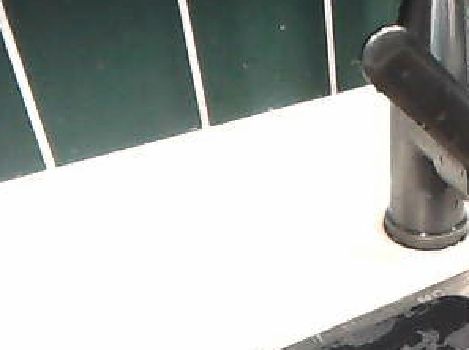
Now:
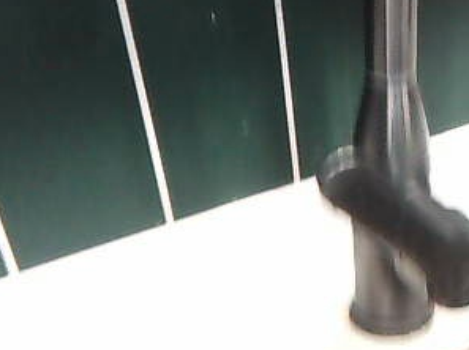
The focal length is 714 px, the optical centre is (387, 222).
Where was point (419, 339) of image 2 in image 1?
[454, 250]
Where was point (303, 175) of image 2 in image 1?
[341, 87]
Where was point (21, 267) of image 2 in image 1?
[58, 162]
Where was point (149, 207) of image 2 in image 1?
[186, 110]
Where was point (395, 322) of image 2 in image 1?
[430, 234]
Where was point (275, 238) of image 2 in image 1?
[312, 147]
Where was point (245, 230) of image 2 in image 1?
[282, 136]
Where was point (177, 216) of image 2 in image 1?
[214, 122]
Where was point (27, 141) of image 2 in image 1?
[69, 26]
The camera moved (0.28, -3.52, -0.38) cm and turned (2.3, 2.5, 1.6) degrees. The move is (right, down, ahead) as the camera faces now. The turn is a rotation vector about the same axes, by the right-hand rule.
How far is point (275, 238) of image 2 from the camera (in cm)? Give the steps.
Same point in image 1: (312, 147)
Lens distortion: small
Without the rotation = (312, 147) rotated by (-2.3, -2.5, -1.6) degrees = (279, 178)
Shift in y = 178 - 238 = -60 px
Pixels from centre = 178 - 222 = -44 px
Depth = (focal length * move down - pixels from centre * move ahead) / shift = (714 * (-3.52) - (-44) * (-0.38)) / (-60) = (-2513.28 - 16.72) / (-60) = -2530 / (-60) = 42.2 cm
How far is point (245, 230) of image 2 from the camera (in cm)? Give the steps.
Same point in image 1: (282, 136)
Lens distortion: small
Without the rotation = (282, 136) rotated by (-2.3, -2.5, -1.6) degrees = (248, 168)
Shift in y = 168 - 230 = -62 px
Pixels from centre = 168 - 222 = -54 px
Depth = (focal length * move down - pixels from centre * move ahead) / shift = (714 * (-3.52) - (-54) * (-0.38)) / (-62) = (-2513.28 - 20.52) / (-62) = -2533.8 / (-62) = 40.9 cm
